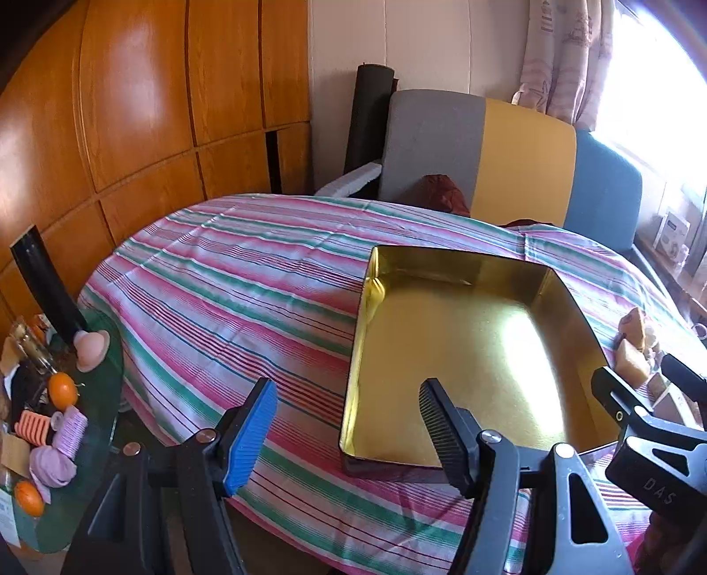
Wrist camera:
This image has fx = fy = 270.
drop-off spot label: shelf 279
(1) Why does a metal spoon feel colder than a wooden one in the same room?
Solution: Metal conducts heat away from your hand faster than wood does.
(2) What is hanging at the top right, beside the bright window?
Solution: A patterned curtain.
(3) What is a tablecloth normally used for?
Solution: It is used to cover a table, protecting it and making it look nicer.
(4) From the camera's point of view, which is nearer: the point at 256,334 or the point at 496,294?
Solution: the point at 256,334
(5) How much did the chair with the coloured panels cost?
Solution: The photo doesn't show what the chair cost, so I can't tell.
(6) For this image, determine the depth of the gold tin at pixel 464,354. No need to be exact.
Solution: 11 inches
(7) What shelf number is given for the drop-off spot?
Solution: Shelf 279.
